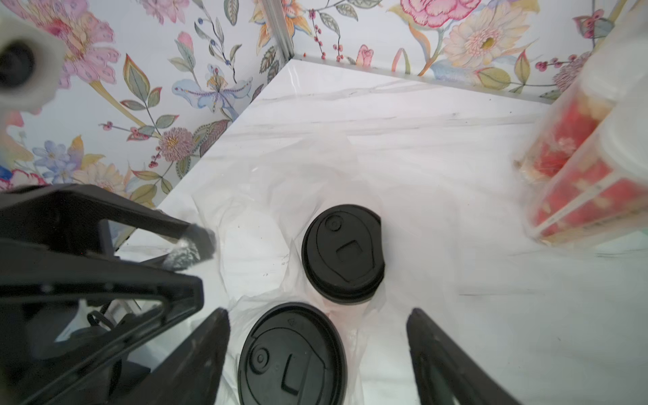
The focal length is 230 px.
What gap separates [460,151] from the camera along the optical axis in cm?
43.2

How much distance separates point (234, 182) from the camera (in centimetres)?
51.8

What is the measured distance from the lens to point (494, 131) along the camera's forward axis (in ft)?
1.432

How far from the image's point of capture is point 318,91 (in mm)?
612

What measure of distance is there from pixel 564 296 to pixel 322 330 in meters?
0.342

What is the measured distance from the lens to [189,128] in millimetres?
607

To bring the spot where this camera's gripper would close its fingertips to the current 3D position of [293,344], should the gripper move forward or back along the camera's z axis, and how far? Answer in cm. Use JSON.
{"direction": "forward", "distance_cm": 8.0}

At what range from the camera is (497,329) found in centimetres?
29.4

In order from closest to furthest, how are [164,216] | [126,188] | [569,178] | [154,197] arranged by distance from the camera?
[164,216], [569,178], [126,188], [154,197]

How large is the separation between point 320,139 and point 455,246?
0.331 metres

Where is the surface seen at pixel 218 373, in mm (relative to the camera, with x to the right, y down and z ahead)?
(-38, 65, 88)

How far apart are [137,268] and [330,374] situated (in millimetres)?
147

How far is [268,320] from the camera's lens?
7.43 inches

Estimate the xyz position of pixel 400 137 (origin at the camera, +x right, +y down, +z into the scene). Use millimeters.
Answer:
(177, -112, 478)

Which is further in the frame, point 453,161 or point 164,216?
point 453,161

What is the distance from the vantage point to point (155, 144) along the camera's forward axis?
55.3cm

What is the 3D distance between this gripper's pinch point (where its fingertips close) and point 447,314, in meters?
0.301

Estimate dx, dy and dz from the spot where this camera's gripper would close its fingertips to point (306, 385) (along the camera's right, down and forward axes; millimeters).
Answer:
(-8, 77, 67)

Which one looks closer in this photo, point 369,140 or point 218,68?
point 369,140

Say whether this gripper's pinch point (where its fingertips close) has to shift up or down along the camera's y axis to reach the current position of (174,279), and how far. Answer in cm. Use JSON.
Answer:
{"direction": "up", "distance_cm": 2.0}

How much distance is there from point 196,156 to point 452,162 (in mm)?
642

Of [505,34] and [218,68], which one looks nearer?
[505,34]

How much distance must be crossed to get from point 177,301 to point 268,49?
0.792 metres

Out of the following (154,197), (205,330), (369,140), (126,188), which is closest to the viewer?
(205,330)

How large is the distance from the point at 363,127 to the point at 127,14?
510 millimetres

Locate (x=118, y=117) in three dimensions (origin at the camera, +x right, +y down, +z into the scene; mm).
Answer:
(-417, -151, 477)

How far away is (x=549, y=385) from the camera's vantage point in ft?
0.854
